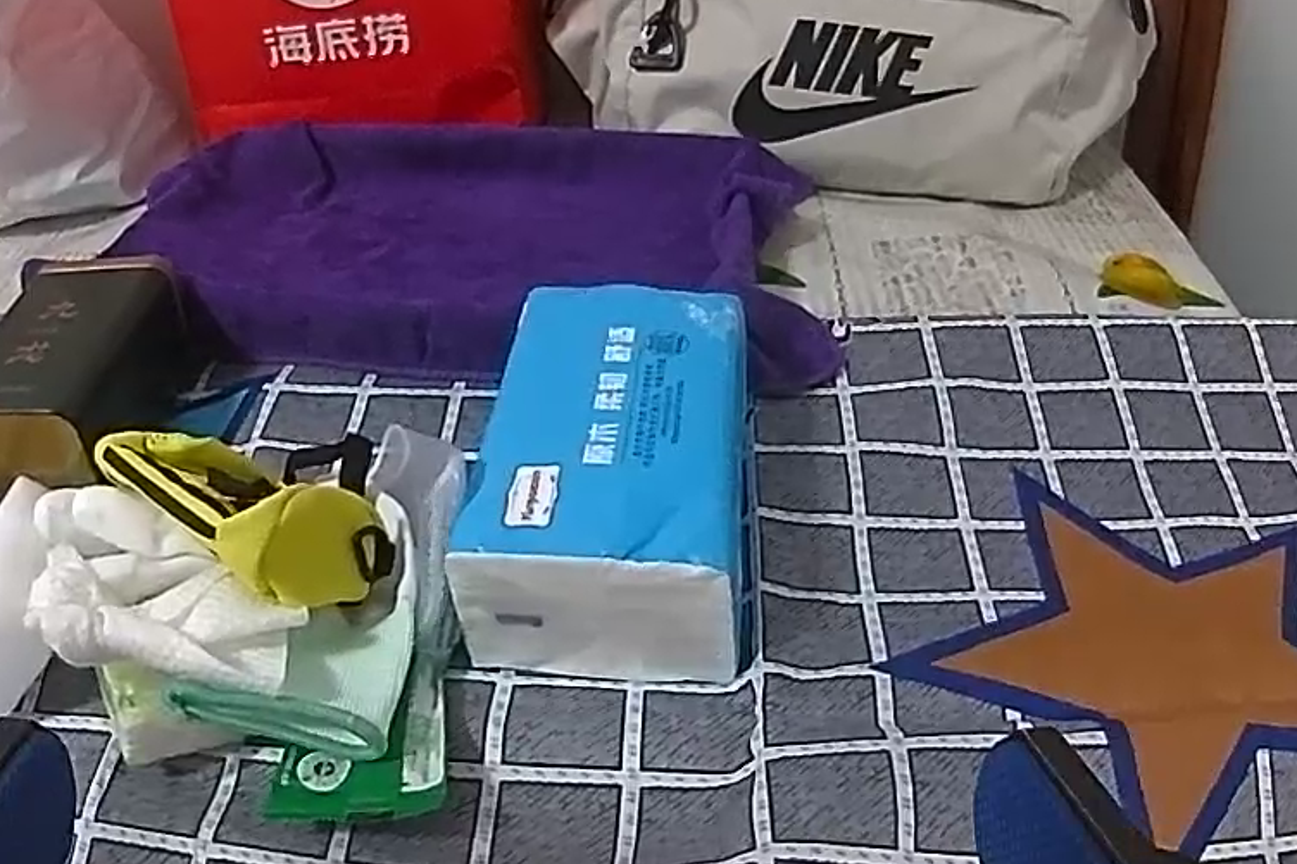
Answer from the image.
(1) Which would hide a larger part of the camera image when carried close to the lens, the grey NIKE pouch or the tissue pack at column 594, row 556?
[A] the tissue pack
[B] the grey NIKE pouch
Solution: [B] the grey NIKE pouch
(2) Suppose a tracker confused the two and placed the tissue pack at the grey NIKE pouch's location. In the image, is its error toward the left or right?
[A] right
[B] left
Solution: [A] right
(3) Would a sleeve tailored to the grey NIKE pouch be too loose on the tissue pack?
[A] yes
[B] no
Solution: [A] yes
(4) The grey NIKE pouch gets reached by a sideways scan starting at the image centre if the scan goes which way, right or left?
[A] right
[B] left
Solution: [A] right
